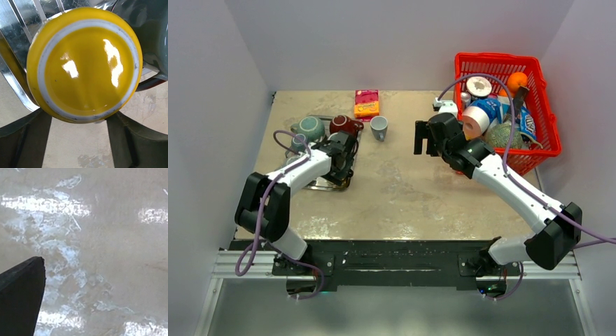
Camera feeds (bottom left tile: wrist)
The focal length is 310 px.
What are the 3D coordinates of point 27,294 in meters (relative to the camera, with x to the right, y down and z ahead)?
(-0.022, 0.017, 0.133)

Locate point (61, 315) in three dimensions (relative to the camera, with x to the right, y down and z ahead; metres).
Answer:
(-0.025, 0.076, 0.387)

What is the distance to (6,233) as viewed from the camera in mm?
404

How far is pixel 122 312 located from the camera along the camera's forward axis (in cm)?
36.8

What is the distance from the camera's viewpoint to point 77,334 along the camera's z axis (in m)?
0.383

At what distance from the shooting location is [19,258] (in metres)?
0.400

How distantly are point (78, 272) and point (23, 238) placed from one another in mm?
82

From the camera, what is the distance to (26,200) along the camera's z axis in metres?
0.396

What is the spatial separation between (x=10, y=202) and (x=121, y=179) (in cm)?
14.3

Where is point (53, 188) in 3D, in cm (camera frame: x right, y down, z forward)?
(-3.7, -8.0, 38.7)

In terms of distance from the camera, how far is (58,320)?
0.389 meters

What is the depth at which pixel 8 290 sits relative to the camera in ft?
0.377

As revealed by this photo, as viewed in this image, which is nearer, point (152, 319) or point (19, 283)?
point (19, 283)

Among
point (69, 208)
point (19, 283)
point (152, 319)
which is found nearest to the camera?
point (19, 283)

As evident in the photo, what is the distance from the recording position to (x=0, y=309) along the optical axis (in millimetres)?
108

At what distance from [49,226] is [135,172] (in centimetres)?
12.4

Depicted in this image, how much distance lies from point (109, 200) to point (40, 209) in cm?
8.8

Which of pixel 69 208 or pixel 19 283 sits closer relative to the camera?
pixel 19 283

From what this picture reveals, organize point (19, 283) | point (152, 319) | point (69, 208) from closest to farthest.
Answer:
point (19, 283), point (152, 319), point (69, 208)

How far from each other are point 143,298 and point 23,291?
25.5 cm

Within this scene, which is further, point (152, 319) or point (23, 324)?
point (152, 319)

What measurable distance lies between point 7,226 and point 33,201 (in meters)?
0.046

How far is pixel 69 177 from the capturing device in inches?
15.02
